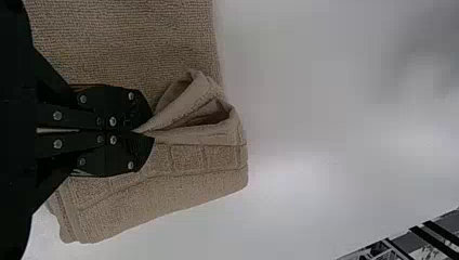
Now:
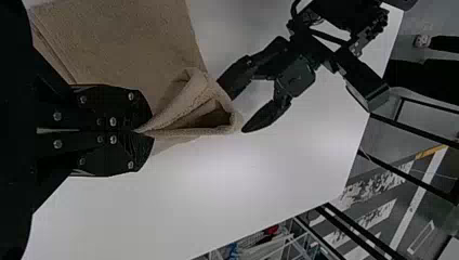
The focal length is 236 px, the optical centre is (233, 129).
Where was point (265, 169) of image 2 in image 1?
[351, 166]
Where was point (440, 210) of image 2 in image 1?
out of view
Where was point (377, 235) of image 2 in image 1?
out of view
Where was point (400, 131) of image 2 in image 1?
out of view
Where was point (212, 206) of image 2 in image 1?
[274, 221]
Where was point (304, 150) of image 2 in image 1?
[410, 135]
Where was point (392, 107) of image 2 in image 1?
out of view
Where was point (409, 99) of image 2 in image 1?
out of view
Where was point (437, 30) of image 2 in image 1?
out of view
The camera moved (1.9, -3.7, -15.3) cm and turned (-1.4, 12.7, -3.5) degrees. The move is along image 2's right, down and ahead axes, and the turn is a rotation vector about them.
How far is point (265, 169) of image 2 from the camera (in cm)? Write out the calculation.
Match in image 1: (351, 166)
Lens distortion: small
Without the rotation = (351, 166) rotated by (1.4, -12.7, 3.5) degrees = (289, 162)
Disparity in x = 289 - 265 = 24 px
Pixels from centre = 289 - 233 = 56 px
Depth = (focal length * move right - pixels from centre * move ahead) / disparity = (236 * 1.9 - 56 * (-15.3)) / 24 = (448.4 - (-856.8)) / 24 = 1305.2 / 24 = 54.4 cm
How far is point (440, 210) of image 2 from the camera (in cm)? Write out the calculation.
Match in image 1: out of view, so can't triangulate
Estimated depth ~ 568.6 cm
